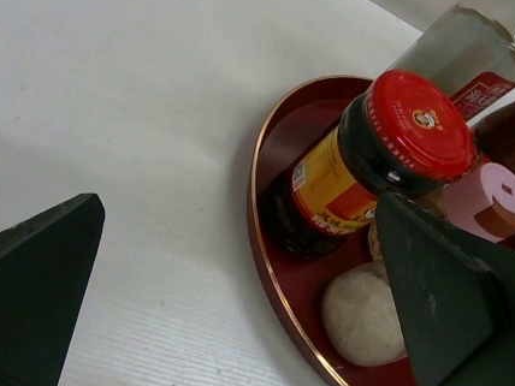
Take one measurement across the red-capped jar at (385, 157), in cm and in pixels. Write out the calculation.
Real span ≈ 13.9 cm
Opposite edges: (289, 249), (448, 98)
Span in pixels = √((448 − 289)² + (249 − 98)²) = 219 px
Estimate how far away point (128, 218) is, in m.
0.291
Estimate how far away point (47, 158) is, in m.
0.287
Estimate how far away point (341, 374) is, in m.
0.297
